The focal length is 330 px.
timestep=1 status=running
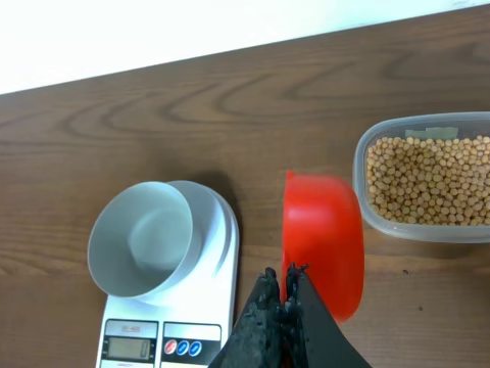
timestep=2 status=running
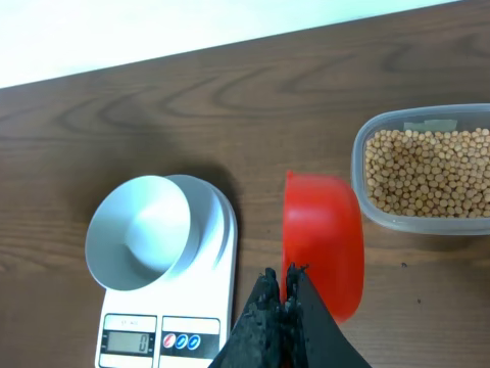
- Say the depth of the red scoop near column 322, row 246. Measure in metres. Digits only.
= 0.108
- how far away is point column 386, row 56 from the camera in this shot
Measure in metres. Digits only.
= 0.423
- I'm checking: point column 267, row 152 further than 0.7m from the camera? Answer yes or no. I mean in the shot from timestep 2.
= no
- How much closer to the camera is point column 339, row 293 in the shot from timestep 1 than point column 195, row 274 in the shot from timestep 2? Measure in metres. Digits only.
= 0.251
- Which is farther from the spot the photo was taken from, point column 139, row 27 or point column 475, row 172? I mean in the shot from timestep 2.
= point column 139, row 27
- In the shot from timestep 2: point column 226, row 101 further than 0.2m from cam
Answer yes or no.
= yes
